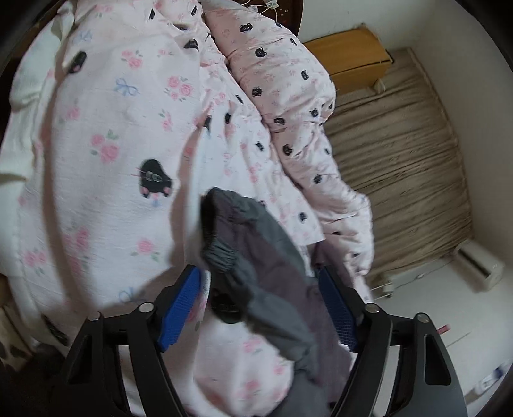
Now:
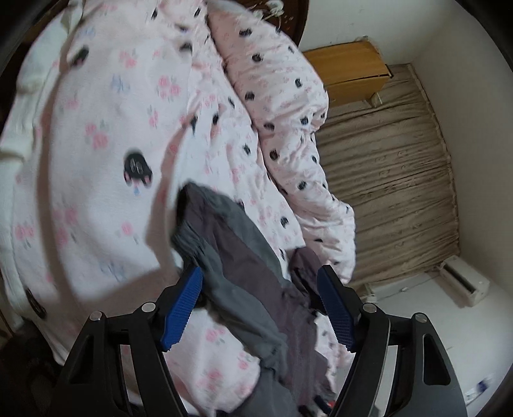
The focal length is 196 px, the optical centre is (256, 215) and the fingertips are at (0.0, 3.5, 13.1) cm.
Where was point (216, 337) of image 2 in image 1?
[252, 348]
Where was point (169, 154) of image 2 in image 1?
[186, 159]
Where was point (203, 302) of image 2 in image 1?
[237, 315]
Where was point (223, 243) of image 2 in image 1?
[253, 250]
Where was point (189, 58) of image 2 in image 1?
[197, 55]
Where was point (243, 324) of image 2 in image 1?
[277, 331]
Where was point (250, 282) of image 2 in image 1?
[282, 286]
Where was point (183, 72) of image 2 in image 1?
[193, 69]
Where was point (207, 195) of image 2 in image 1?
[235, 201]
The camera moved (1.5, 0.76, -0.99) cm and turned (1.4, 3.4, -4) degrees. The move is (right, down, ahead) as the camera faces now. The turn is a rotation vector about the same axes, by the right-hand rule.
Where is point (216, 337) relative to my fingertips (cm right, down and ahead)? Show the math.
Same point in image 1: (252, 348)
Lens distortion: too large to triangulate
Depth ≈ 14.1 cm
Right of the camera ≈ -3.4 cm
Down from the camera ≈ 10.4 cm
From the fingertips = (right, down, depth) − fingertips = (-3.4, 10.4, 14.1) − (0.0, 3.5, 13.1) = (-3.4, 6.9, 1.0) cm
Between the fingers? no
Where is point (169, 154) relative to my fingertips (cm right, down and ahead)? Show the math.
Same point in image 1: (186, 159)
Lens distortion: too large to triangulate
Depth ≈ 14.8 cm
Right of the camera ≈ -7.3 cm
Down from the camera ≈ -5.1 cm
From the fingertips = (right, down, depth) − fingertips = (-7.3, -5.1, 14.8) − (0.0, 3.5, 13.1) = (-7.3, -8.6, 1.7) cm
Between the fingers? no
